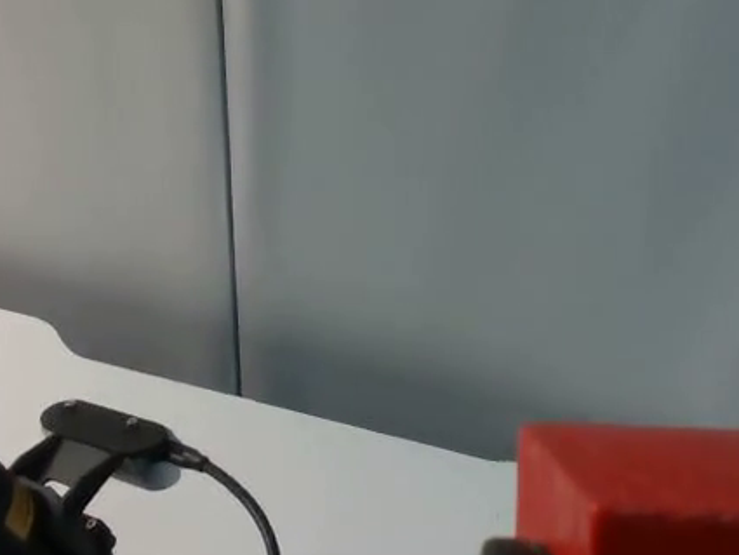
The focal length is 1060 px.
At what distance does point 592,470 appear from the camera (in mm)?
107

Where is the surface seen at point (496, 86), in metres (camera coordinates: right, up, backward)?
(0.078, 0.117, -0.658)

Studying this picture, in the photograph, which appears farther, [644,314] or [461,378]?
[461,378]

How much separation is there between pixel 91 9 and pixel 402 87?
0.217m

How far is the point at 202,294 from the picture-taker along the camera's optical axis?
849 millimetres

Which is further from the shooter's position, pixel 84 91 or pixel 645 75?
pixel 84 91

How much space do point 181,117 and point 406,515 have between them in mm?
319

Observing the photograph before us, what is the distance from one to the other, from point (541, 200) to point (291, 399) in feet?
1.001

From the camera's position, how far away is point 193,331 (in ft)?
2.884

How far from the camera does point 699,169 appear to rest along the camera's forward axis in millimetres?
649

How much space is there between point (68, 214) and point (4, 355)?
0.399 feet

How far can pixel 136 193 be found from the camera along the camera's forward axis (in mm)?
806

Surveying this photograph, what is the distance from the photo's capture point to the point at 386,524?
722 mm

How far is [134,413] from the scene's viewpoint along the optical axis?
79.1 cm

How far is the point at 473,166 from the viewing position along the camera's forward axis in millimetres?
697

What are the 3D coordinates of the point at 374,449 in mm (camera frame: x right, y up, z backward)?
(4, -127, -776)

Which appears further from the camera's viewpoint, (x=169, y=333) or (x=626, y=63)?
(x=169, y=333)

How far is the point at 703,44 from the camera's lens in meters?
0.604

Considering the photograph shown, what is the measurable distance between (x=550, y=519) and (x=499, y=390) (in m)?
0.705

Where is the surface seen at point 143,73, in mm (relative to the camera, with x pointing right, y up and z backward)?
(-155, 139, -736)

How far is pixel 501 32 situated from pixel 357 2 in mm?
90

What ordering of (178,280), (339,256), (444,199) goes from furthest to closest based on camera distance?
(178,280), (339,256), (444,199)

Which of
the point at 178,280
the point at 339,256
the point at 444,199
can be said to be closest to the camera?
the point at 444,199
